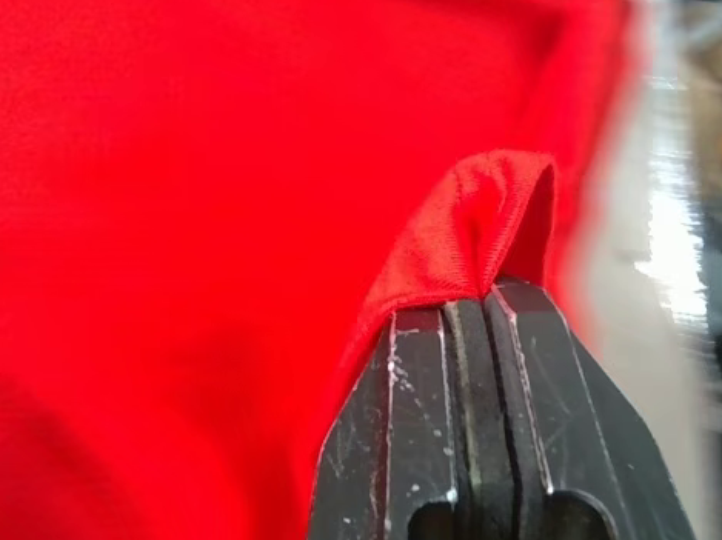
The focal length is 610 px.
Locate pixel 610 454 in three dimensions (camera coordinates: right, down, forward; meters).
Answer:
(0.024, 0.018, 0.057)

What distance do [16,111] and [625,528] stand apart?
159 mm

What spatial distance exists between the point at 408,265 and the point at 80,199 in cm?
9.8

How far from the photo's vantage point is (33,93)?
0.511ft

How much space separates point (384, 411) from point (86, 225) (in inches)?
4.26

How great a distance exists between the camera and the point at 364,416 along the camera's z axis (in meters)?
0.063

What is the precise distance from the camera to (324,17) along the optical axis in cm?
19.5

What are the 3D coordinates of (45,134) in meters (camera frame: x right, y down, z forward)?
(-0.076, -0.033, 0.151)

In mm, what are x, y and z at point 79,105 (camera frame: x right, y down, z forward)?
(-71, -42, 158)

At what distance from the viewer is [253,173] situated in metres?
0.166

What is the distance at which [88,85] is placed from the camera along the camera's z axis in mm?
162

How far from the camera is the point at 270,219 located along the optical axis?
0.525 ft

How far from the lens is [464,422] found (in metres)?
0.062

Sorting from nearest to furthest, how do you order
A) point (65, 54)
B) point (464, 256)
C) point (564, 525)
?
point (564, 525)
point (464, 256)
point (65, 54)

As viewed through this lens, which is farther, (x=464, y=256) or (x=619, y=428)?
(x=464, y=256)

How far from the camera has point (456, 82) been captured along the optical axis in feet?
0.665

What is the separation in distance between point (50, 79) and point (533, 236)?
133 mm

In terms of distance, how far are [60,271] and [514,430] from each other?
11.5cm

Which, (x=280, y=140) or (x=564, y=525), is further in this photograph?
(x=280, y=140)

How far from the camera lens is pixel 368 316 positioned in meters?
0.082

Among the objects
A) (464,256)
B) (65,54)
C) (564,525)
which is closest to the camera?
(564,525)

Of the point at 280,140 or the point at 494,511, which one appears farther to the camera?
the point at 280,140

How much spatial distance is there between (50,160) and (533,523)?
13.9 cm
